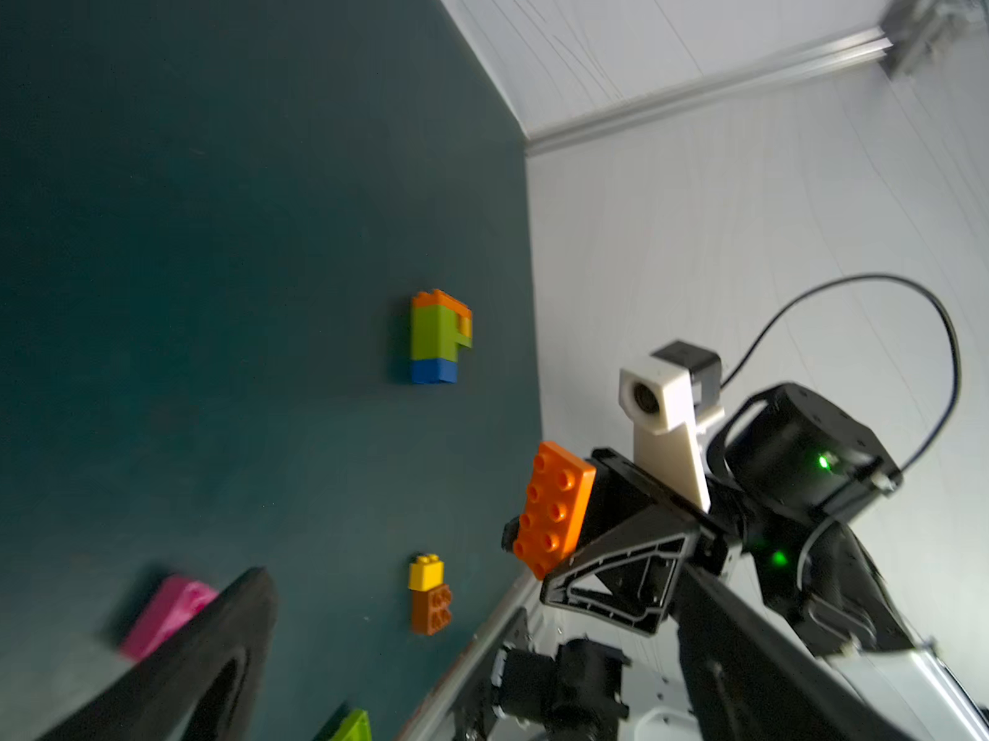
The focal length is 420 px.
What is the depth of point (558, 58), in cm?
62.3
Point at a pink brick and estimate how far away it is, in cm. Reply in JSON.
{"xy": [183, 598], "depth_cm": 18.1}
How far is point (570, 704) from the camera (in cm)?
44.0
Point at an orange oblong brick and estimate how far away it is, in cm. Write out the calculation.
Position in the image: (557, 489)
Opposite edges: (536, 577), (568, 451)
Apparent size = sqrt((568 - 536)^2 + (577 - 451)^2) = 130 px
Real size: about 6.2 cm
Distance = focal length * real size / apparent size = 420 * 6.2 / 130 = 20.0 cm
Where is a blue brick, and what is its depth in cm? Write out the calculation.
Position in the image: (430, 372)
Opposite edges: (411, 371), (456, 371)
Apparent size = 456 - 411 = 45 px
Real size: about 4.1 cm
Distance = focal length * real size / apparent size = 420 * 4.1 / 45 = 38.3 cm
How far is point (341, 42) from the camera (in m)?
0.319
